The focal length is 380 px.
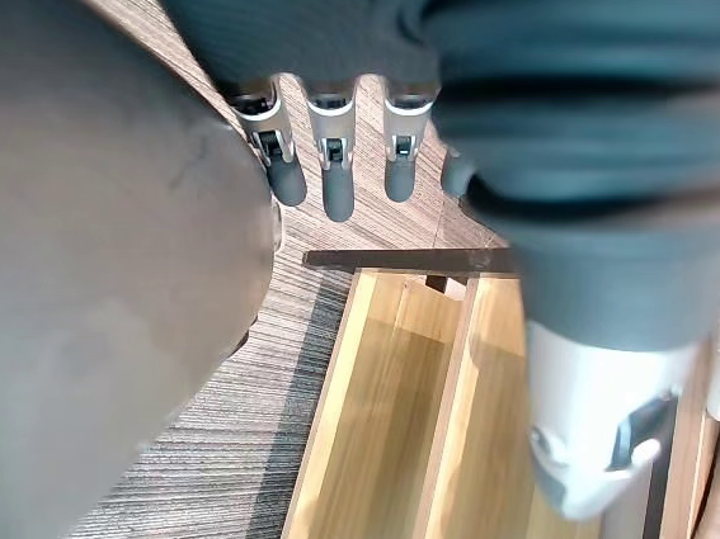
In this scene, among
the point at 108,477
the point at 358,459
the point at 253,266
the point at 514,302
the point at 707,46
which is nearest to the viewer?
the point at 707,46

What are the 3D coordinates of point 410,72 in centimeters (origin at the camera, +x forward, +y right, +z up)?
(7.1, 0.9, 3.6)

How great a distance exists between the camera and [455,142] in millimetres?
58

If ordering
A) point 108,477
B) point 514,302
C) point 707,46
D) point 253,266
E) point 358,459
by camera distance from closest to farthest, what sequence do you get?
point 707,46 → point 108,477 → point 253,266 → point 514,302 → point 358,459

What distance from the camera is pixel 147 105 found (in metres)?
0.063

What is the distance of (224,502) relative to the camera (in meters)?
0.474

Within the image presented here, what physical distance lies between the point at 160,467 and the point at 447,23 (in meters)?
0.508

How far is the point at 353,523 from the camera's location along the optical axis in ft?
1.595

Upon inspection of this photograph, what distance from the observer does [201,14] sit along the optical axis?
6.4 centimetres

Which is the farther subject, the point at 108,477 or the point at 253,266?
the point at 253,266

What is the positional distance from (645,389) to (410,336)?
1.604ft

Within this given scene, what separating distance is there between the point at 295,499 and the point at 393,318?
24.6 cm

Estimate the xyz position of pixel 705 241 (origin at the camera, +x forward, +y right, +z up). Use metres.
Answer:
(0.050, 0.044, 0.004)

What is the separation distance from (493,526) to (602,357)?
13.19 inches

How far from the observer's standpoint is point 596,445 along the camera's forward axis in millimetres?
69

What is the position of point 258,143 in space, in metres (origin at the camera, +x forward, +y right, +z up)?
(0.121, -0.032, 0.040)

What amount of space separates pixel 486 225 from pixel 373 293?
1.436ft

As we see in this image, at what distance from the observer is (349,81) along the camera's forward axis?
8.4 cm

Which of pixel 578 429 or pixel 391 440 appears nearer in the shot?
pixel 578 429

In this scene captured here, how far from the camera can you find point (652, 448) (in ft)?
0.225

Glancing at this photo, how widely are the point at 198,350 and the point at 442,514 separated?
331mm

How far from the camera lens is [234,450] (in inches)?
18.95

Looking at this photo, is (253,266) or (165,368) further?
(253,266)
